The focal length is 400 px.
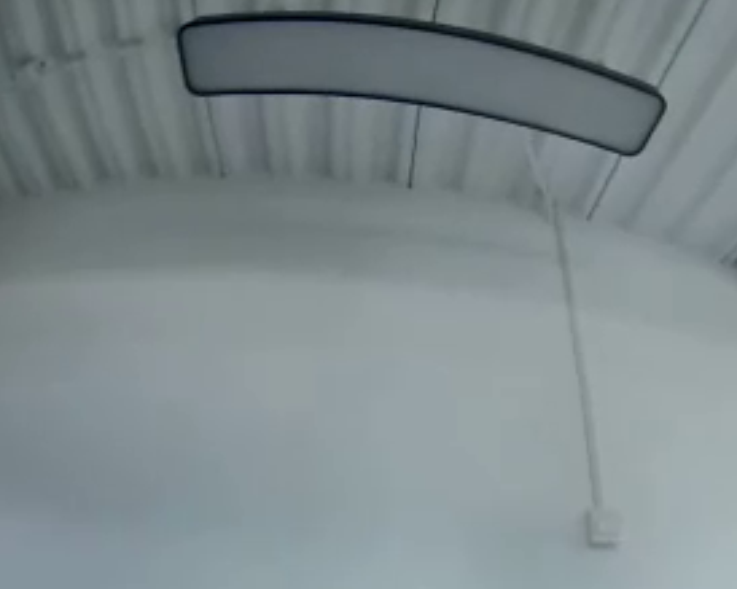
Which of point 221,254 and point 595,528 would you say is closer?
point 595,528

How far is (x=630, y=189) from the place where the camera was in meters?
1.41

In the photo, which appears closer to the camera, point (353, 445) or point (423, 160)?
point (353, 445)

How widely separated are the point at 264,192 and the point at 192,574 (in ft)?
4.15

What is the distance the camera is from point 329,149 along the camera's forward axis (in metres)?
1.60

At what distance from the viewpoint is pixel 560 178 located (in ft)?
4.82

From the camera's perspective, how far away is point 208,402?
3.421 feet

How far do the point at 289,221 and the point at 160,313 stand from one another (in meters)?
0.50

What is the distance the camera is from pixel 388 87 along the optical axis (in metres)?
1.03

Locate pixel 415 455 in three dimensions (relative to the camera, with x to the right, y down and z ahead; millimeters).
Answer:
(97, 372, 908)

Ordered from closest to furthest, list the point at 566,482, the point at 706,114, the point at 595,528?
the point at 595,528, the point at 566,482, the point at 706,114

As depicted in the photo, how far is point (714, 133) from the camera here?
1148mm

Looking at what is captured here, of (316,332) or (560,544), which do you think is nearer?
(560,544)

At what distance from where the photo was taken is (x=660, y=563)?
656 millimetres

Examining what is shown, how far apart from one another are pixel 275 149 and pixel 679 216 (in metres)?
1.58

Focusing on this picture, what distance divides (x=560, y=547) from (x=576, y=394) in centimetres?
44.9

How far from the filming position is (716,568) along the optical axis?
61.6cm

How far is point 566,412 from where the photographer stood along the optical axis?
96.8 centimetres

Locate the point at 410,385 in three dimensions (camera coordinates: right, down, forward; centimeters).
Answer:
(10.1, 22.9, 104.1)

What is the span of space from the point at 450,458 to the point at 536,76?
0.93 m

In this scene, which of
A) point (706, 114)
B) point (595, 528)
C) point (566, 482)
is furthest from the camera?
point (706, 114)

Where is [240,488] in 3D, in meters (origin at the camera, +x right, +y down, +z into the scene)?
(-0.313, 0.412, 0.884)

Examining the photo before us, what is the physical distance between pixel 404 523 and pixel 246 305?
76.7cm
